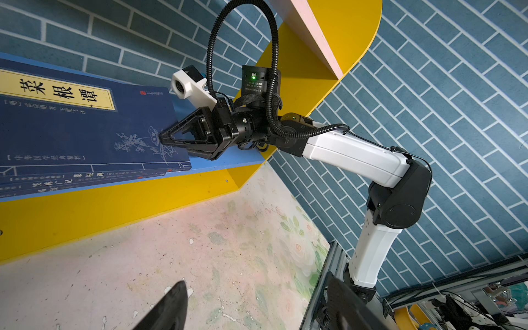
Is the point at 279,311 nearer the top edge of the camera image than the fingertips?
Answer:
No.
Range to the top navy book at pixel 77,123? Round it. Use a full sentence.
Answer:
The distance from the camera to the top navy book at pixel 77,123 is 21 cm.
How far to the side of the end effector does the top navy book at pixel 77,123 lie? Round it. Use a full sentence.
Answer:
The left/right gap between the gripper fingers and the top navy book at pixel 77,123 measures 20 cm left.
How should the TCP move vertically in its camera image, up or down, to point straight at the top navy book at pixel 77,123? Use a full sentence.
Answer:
Aiming the end effector at the top navy book at pixel 77,123 requires, in the camera image, a move up.
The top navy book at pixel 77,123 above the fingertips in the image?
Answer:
Yes.
